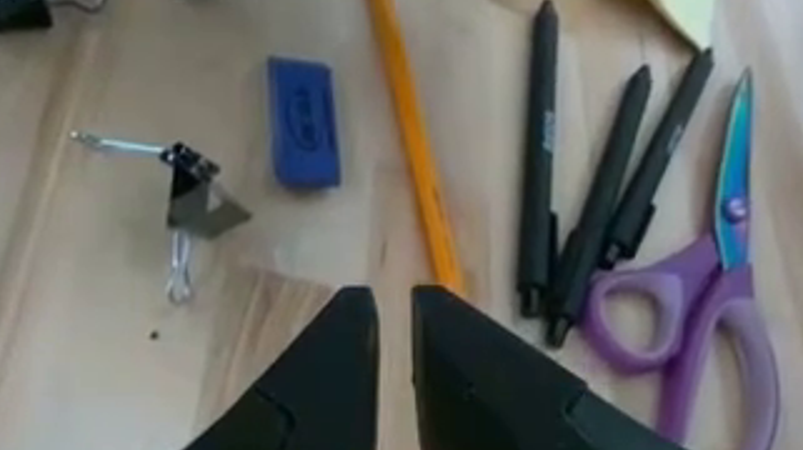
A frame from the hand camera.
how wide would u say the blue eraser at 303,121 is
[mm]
21 millimetres
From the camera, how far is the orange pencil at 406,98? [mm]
283 millimetres
